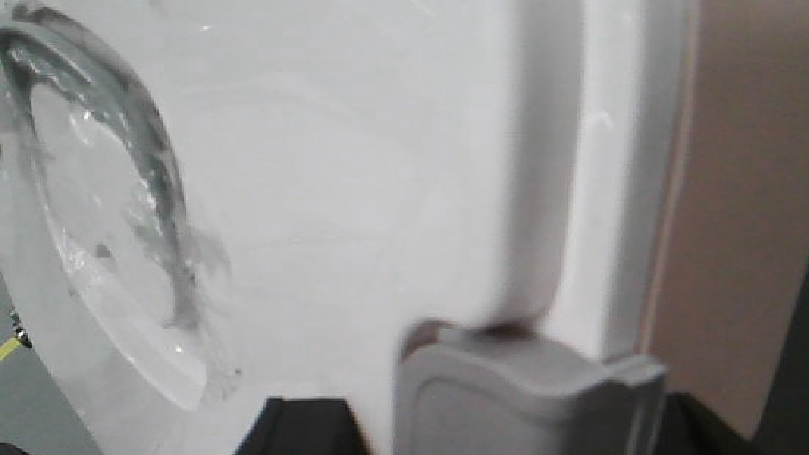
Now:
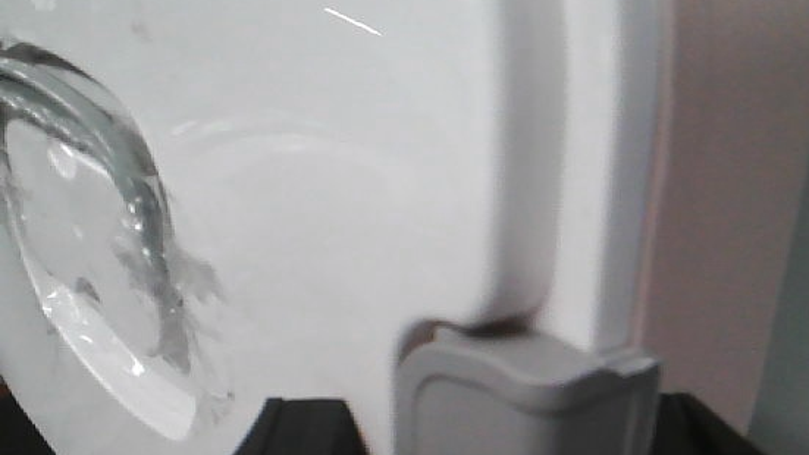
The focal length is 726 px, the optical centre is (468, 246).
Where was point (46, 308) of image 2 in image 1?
[68, 271]
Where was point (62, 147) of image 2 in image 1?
[82, 115]
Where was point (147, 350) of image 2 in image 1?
[161, 320]
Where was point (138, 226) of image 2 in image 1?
[151, 201]
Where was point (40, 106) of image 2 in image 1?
[61, 72]
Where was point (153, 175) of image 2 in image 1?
[167, 151]
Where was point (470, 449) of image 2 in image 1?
[469, 449]
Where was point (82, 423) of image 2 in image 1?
[100, 388]
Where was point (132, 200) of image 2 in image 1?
[146, 174]
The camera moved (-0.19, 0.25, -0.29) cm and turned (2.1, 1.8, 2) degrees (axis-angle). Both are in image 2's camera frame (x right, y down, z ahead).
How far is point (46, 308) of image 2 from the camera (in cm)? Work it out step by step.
Same point in image 1: (68, 271)
Lens distortion: small
Without the rotation = (68, 271) rotated by (-2.1, -1.8, -2) degrees = (38, 313)
Parallax in x = 38 - 46 = -8 px, too small to triangulate
Estimated depth ~ 23.8 cm
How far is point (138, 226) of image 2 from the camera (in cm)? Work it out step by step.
Same point in image 1: (151, 201)
Lens distortion: small
Without the rotation = (151, 201) rotated by (-2.1, -1.8, -2) degrees = (123, 239)
Parallax in x = 123 - 138 = -15 px
Pixels from centre = 123 - 468 = -345 px
Depth = (focal length * move right - pixels from centre * move ahead) / parallax = (726 * (-0.19) - (-345) * (-0.29)) / (-15) = (-137.94 - 100.05) / (-15) = -237.99 / (-15) = 15.9 cm
